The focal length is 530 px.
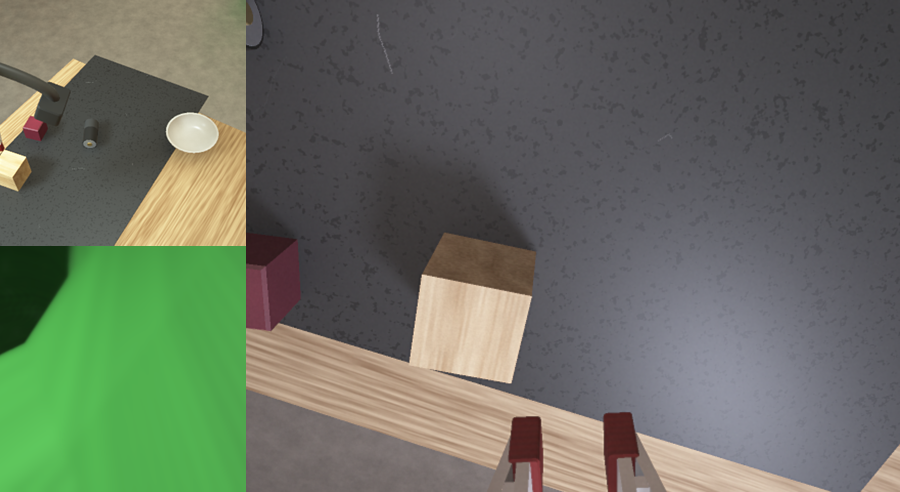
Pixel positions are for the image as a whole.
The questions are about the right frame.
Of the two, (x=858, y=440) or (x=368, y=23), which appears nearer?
(x=368, y=23)

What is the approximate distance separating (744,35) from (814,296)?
0.423 feet

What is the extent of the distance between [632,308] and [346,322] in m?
0.14

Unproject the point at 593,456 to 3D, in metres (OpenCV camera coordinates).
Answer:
(0.012, 0.119, 0.300)

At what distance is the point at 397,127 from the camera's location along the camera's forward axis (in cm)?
22.3

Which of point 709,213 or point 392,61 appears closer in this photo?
point 392,61

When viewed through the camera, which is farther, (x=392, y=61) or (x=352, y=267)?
(x=352, y=267)

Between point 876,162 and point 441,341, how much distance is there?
20.3 cm

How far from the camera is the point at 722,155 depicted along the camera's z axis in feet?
0.76

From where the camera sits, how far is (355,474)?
57.64 inches

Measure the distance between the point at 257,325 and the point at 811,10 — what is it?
26.1 centimetres

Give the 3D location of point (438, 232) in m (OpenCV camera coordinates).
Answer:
(-0.062, -0.006, 0.242)

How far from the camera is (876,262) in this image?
0.25 m

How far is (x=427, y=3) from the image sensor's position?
20.5 cm

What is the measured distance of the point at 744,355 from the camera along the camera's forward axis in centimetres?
27.3

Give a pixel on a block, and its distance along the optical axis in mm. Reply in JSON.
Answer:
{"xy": [473, 308], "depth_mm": 209}

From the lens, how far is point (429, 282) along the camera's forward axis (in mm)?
204

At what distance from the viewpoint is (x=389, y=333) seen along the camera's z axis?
263 millimetres
